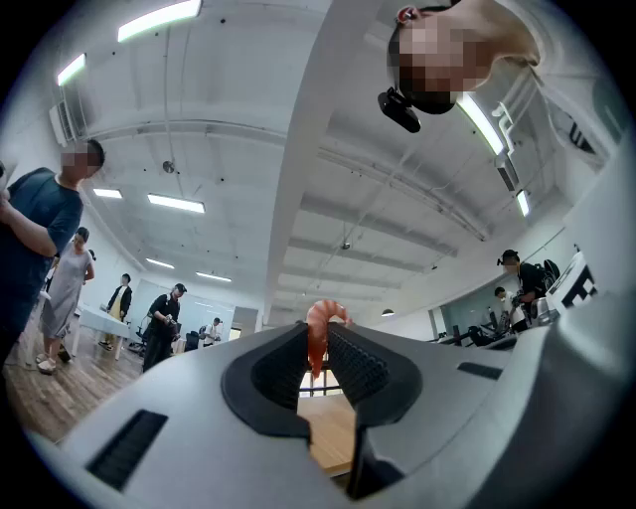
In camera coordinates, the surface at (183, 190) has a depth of 8.8ft.
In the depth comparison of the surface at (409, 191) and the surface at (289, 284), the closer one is the surface at (409, 191).
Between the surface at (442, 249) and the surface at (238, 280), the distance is 27.2ft.
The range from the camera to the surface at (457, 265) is 15.4ft.
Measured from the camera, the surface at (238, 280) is 20.5ft away.
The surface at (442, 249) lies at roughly 14.5ft from the camera.
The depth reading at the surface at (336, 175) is 8.5ft.
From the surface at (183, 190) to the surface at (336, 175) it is 11.5ft.
